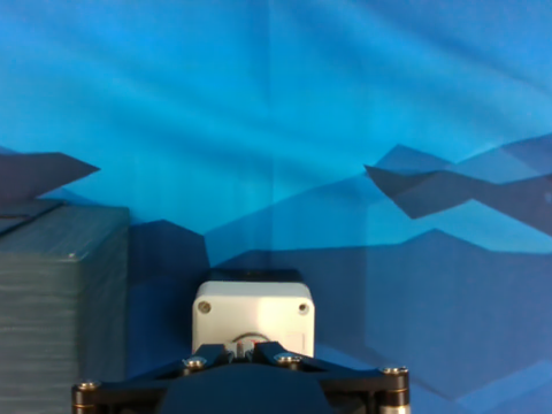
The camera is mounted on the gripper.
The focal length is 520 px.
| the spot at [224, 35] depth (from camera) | 13.4 inches |
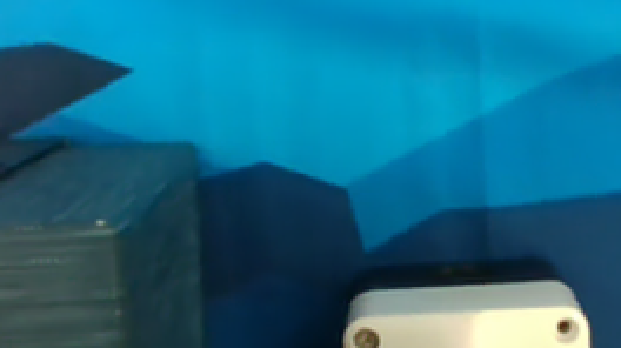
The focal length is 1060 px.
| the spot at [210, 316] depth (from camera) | 14.9 inches |
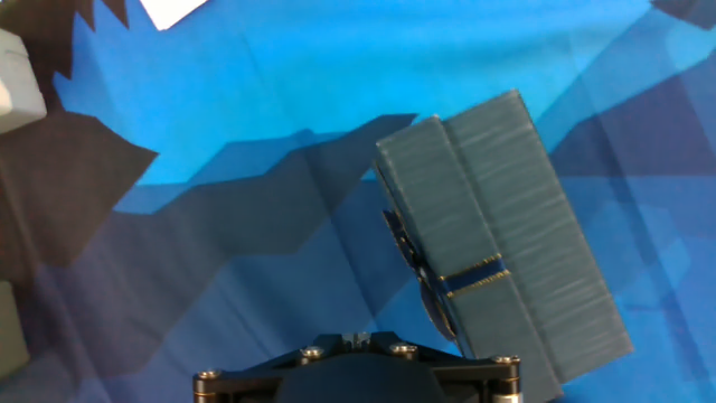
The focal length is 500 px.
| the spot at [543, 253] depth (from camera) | 9.7 inches |
